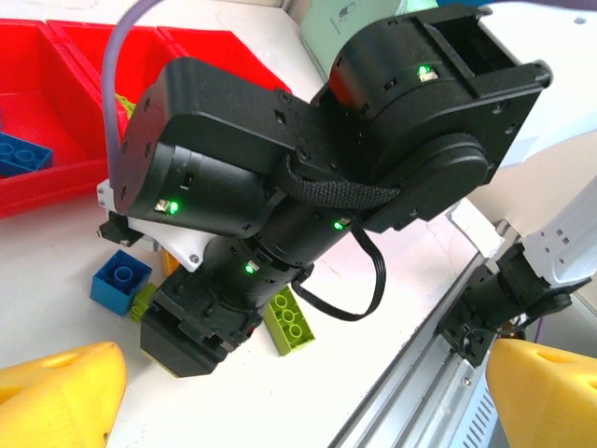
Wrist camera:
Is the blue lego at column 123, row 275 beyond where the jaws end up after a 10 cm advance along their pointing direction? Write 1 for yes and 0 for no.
1
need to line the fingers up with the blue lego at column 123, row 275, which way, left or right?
left
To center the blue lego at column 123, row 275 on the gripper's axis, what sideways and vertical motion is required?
14.4 cm left; 9.3 cm down
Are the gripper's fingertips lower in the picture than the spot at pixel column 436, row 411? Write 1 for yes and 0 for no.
0
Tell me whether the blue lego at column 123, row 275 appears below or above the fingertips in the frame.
above
